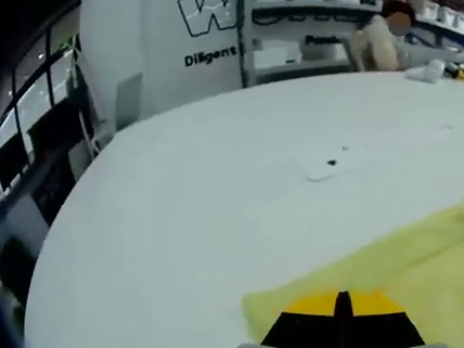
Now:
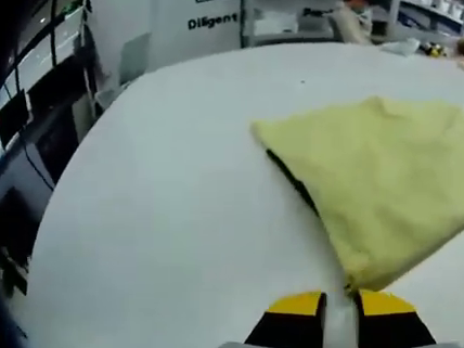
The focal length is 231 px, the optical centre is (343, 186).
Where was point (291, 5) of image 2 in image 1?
[291, 33]
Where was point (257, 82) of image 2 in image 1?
[248, 164]
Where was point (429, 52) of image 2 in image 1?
[456, 74]
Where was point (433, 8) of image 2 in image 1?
[438, 22]
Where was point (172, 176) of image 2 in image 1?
out of view
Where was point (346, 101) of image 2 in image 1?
[422, 213]
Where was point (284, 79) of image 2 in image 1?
[293, 153]
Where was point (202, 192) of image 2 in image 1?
out of view
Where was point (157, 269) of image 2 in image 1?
out of view
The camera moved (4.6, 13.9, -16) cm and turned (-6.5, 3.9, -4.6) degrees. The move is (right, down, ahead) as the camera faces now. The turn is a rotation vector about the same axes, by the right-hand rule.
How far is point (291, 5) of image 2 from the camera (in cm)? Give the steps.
Match in image 1: (291, 33)
Lens distortion: too large to triangulate
Depth by eye: about 192.8 cm
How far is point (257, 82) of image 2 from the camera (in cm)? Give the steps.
Match in image 1: (248, 164)
Lens distortion: too large to triangulate
Depth by eye: about 39.2 cm
